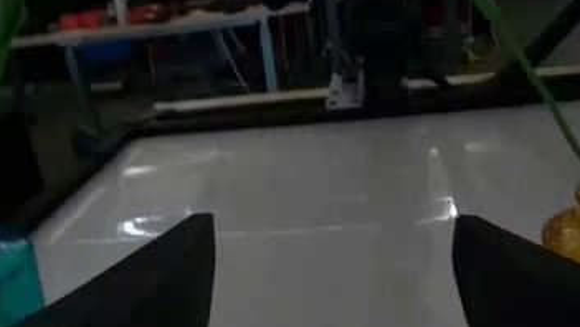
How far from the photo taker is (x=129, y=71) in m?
4.638

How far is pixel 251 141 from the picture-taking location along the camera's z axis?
0.710 m

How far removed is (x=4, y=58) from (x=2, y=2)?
0.034 metres

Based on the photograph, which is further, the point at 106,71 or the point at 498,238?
the point at 106,71

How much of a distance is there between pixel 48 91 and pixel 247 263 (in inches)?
188.39

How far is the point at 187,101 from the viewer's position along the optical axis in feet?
3.016

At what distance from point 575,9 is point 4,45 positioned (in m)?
0.647

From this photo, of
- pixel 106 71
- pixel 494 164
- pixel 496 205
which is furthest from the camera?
pixel 106 71

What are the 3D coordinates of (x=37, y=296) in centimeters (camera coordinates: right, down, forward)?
(-16.5, 8.7, 35.0)

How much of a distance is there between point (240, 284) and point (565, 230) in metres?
0.234

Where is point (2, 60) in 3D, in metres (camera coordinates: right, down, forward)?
(-0.168, -0.060, 0.310)

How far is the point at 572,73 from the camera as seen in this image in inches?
28.91

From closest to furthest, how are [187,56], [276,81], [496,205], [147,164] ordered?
[496,205]
[147,164]
[276,81]
[187,56]

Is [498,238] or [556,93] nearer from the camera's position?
[498,238]

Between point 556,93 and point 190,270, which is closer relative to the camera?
point 190,270

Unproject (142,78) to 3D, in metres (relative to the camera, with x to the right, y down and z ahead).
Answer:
(-1.279, -0.742, 4.643)

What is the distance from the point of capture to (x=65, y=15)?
125.24 inches

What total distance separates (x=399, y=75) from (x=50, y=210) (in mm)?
456

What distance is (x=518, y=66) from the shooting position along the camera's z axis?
0.713 meters

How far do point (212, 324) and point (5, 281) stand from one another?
0.440 ft

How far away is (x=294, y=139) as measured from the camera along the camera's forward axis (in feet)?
2.276

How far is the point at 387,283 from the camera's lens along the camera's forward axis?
1.272ft

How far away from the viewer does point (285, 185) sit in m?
0.568
